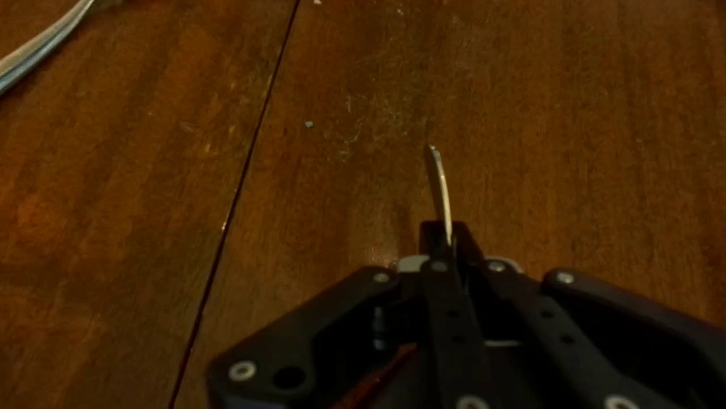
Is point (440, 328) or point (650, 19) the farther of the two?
point (650, 19)

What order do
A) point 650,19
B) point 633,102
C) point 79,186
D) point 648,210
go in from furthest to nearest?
1. point 650,19
2. point 633,102
3. point 648,210
4. point 79,186

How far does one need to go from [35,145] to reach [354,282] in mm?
182

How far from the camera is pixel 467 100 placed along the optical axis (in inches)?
9.16

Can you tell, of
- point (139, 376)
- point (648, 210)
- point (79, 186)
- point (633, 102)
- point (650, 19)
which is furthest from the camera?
point (650, 19)

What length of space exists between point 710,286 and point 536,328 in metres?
0.174

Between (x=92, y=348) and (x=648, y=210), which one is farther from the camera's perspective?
(x=648, y=210)

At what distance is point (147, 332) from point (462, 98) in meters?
0.193

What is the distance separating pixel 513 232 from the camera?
0.206 meters

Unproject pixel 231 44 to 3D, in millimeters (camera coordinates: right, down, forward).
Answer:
(-75, -90, 232)

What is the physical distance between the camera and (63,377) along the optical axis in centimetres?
16.5

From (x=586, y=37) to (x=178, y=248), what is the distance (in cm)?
26.2

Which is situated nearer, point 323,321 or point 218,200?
point 323,321

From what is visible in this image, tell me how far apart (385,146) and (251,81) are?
0.266ft

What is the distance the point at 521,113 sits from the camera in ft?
0.762

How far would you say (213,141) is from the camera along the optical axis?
20.9cm

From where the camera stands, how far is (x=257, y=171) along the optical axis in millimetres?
206

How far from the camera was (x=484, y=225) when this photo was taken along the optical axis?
206mm

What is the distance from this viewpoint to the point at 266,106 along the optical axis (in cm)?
22.0

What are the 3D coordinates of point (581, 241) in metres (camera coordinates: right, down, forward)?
(0.107, 0.018, 0.207)

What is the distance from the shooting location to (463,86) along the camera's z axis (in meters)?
0.236

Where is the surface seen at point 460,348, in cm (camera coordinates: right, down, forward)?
(1.9, 2.9, 8.5)
